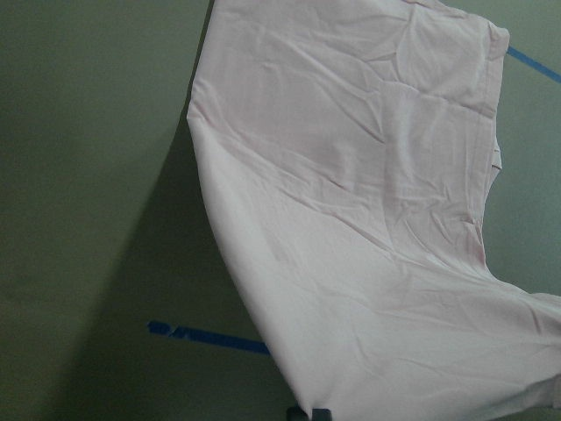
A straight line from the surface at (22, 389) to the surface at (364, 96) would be 16 in long.
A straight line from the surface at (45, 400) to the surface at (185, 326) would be 5 in long.
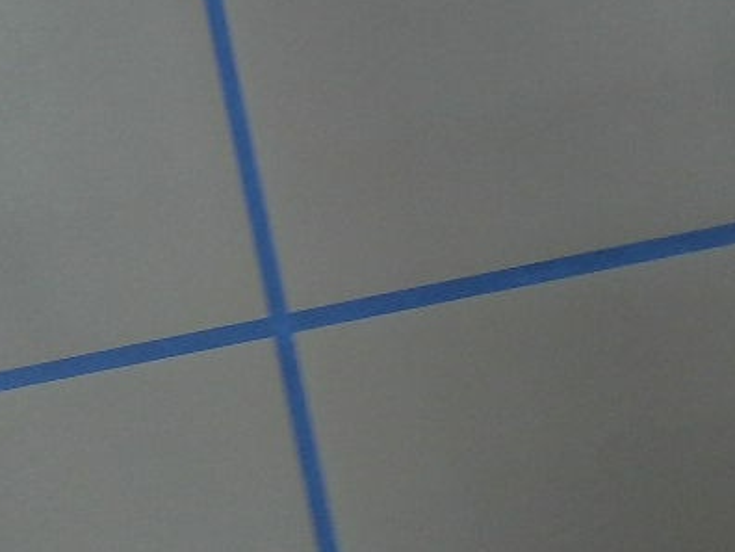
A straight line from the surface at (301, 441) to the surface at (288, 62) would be 7 in long.
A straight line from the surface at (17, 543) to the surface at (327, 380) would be 7 in long.
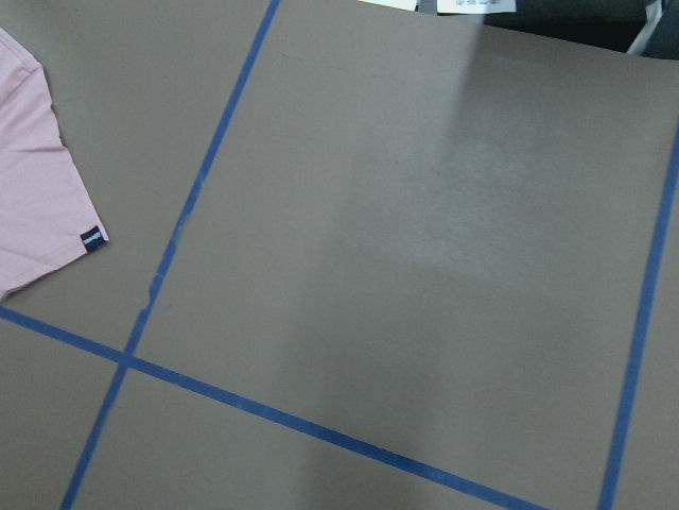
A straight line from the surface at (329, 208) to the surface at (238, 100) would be 6 in long.
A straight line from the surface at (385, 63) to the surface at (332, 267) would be 8 in long.
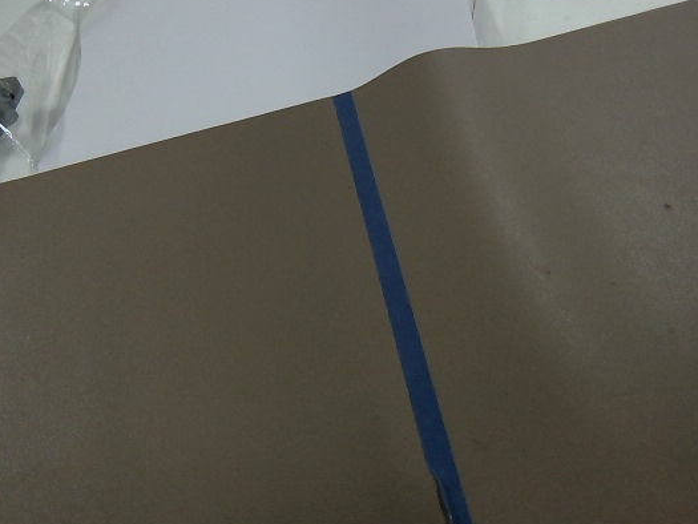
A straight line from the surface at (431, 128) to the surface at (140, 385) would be 7 in long.
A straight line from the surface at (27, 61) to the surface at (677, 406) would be 21 in long.
